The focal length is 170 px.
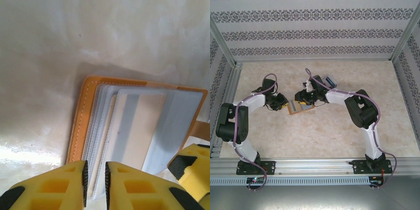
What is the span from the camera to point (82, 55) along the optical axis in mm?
104

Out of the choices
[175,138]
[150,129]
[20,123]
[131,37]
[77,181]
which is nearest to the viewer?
[77,181]

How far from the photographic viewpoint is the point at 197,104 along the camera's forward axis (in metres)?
0.192

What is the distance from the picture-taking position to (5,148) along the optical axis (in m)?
0.097

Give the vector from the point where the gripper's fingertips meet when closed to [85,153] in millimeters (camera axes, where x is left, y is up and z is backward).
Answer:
(10, 1, -28)

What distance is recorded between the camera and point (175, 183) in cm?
6.7

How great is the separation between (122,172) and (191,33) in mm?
141

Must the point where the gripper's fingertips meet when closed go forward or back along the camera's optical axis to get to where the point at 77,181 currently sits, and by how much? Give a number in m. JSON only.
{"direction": "back", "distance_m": 0.026}

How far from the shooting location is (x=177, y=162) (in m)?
0.134

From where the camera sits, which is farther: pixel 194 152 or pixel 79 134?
pixel 194 152

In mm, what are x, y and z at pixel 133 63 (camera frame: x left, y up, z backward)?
(-21, 31, -130)

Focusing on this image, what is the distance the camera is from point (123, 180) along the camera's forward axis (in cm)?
6.9

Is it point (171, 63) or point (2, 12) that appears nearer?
point (2, 12)

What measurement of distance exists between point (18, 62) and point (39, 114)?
0.106 ft

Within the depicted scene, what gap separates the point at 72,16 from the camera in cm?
9.2

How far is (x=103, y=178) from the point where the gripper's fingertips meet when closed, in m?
0.048

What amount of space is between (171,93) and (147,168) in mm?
80

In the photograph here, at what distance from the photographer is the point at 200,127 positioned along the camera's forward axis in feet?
0.710

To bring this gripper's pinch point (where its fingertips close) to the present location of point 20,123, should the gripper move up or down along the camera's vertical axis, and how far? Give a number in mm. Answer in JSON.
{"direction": "up", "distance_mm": 24}

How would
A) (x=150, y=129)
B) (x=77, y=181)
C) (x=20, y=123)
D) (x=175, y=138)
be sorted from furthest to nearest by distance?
(x=175, y=138) → (x=150, y=129) → (x=20, y=123) → (x=77, y=181)

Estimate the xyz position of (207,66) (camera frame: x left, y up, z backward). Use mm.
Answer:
(-112, 42, -194)

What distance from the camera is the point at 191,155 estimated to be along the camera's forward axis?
13.3 centimetres

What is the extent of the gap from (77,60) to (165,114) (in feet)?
0.320

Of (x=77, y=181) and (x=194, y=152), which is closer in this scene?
(x=77, y=181)

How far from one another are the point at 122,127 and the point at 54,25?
0.080 metres

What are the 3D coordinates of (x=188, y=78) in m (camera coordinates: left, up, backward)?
(-0.085, 0.028, -0.180)
